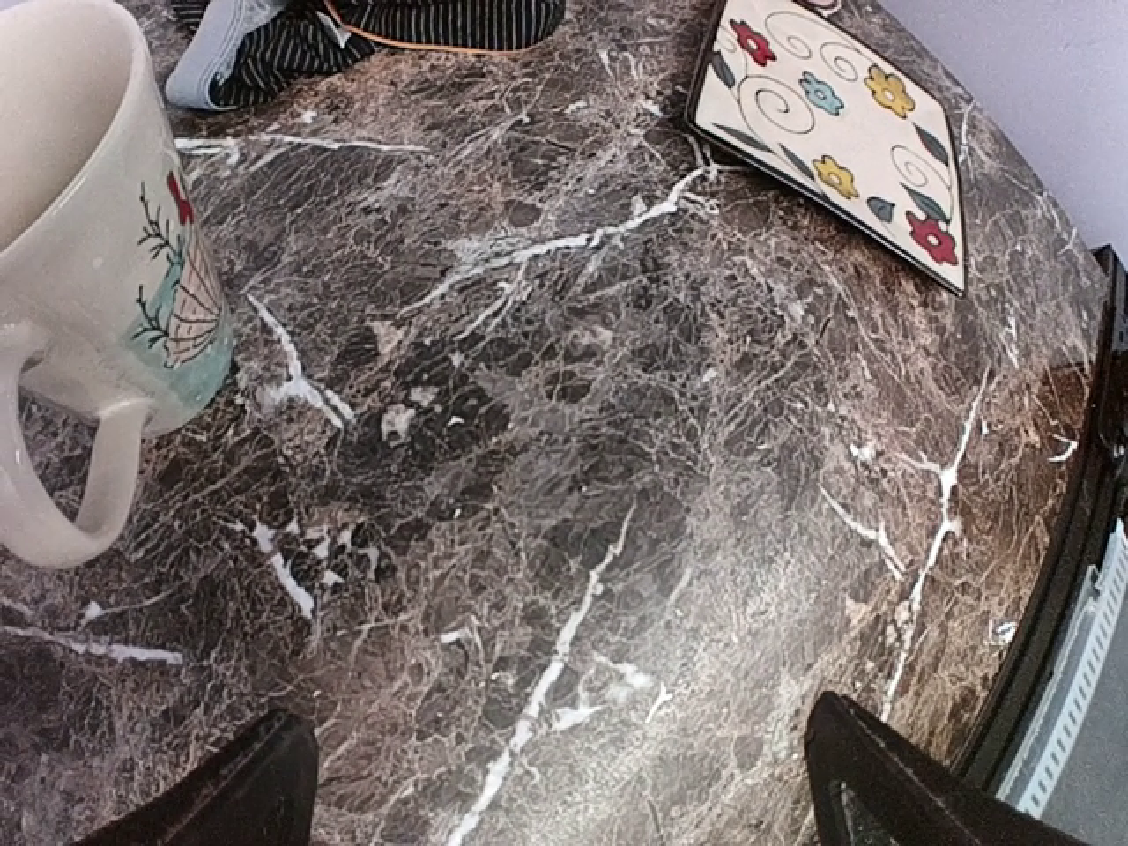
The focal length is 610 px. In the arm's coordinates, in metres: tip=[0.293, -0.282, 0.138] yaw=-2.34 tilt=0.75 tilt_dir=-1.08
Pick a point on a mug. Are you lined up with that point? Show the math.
Mug: at (115, 325)
Where the gripper would land if lowered straight down: (469, 669)
Gap right in the image ≈ -0.103 m
Gap up in the image ≈ 0.085 m
Image right, in the arm's axes = (cos(yaw), sin(yaw)) = (cos(-2.34), sin(-2.34)) = (-0.696, -0.718)
Image up, in the arm's axes = (-sin(yaw), cos(yaw)) = (0.718, -0.696)
Move = gap right × image right + gap up × image up = -0.103 × (-0.696, -0.718) + 0.085 × (0.718, -0.696) = (0.133, 0.015) m
New position = tip + move = (0.293, -0.282) + (0.133, 0.015) = (0.426, -0.267) m
Distance to move = √(0.133² + 0.015²) = 0.134 m
Lined up (within 0.02 m)? 0.134 ≥ 0.02, so no
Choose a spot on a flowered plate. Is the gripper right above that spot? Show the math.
Flowered plate: at (794, 92)
Where the gripper would land if lowered straight down: (469, 669)
Gap right in the image ≈ 0.193 m
Gap up in the image ≈ 0.321 m
Image right, in the arm's axes = (cos(yaw), sin(yaw)) = (cos(-2.34), sin(-2.34)) = (-0.696, -0.718)
Image up, in the arm's axes = (-sin(yaw), cos(yaw)) = (0.718, -0.696)
Move = gap right × image right + gap up × image up = 0.193 × (-0.696, -0.718) + 0.321 × (0.718, -0.696) = (0.096, -0.362) m
New position = tip + move = (0.293, -0.282) + (0.096, -0.362) = (0.389, -0.644) m
Distance to move = √(0.096² + (-0.362)²) = 0.375 m
Lined up (within 0.02 m)? 0.375 ≥ 0.02, so no
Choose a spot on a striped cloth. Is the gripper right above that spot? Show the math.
Striped cloth: at (252, 44)
Where the gripper would land if lowered straight down: (469, 669)
Gap right in the image ≈ -0.122 m
Gap up in the image ≈ 0.273 m
Image right, in the arm's axes = (cos(yaw), sin(yaw)) = (cos(-2.34), sin(-2.34)) = (-0.696, -0.718)
Image up, in the arm's axes = (-sin(yaw), cos(yaw)) = (0.718, -0.696)
Move = gap right × image right + gap up × image up = -0.122 × (-0.696, -0.718) + 0.273 × (0.718, -0.696) = (0.281, -0.102) m
New position = tip + move = (0.293, -0.282) + (0.281, -0.102) = (0.574, -0.384) m
Distance to move = √(0.281² + (-0.102)²) = 0.299 m
Lined up (within 0.02 m)? 0.299 ≥ 0.02, so no
